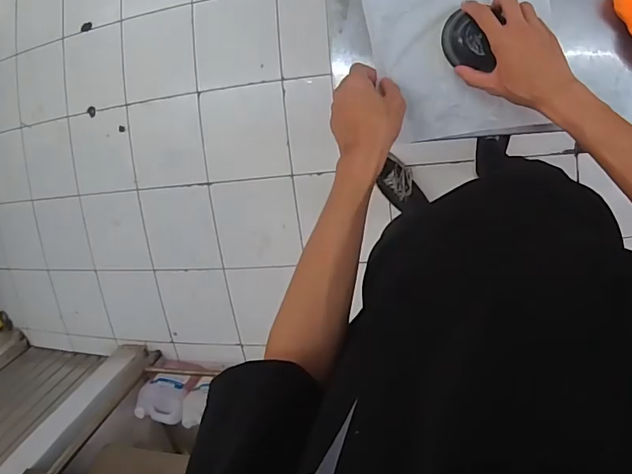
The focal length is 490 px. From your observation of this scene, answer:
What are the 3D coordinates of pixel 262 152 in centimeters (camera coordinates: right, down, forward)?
(-18.1, -27.0, 156.7)

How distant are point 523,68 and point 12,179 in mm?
2167

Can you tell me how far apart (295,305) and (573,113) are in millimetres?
347

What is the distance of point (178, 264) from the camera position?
174.6 cm

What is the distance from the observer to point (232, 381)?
1.369 feet

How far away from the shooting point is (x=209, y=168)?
1617 millimetres

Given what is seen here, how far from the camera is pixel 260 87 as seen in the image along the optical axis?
4.928 ft

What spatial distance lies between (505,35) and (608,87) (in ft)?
0.614

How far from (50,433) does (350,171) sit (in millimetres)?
1365

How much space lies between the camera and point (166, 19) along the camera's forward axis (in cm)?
151.9

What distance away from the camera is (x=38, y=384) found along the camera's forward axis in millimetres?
1781

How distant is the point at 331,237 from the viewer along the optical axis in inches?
19.20

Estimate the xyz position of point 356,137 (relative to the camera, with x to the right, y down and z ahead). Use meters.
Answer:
(0.043, -0.107, 0.514)

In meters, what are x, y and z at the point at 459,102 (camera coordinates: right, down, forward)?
(0.178, -0.169, 0.572)

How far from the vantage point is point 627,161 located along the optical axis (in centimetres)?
39.3

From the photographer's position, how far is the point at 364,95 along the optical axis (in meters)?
0.530
